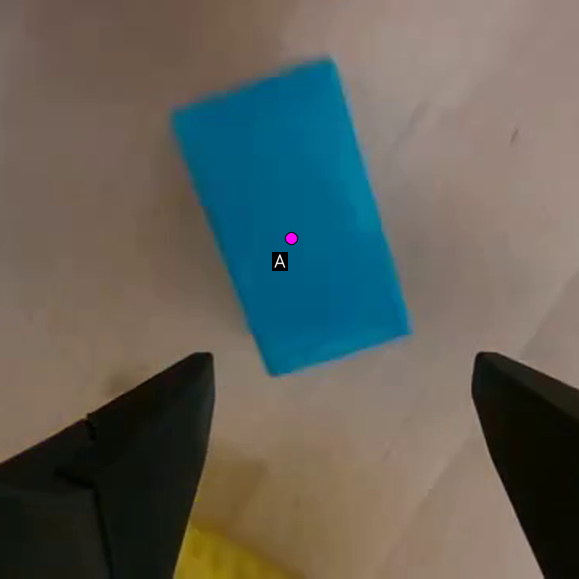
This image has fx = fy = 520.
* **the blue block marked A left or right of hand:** Left.
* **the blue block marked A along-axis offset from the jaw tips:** 1.1 centimetres.
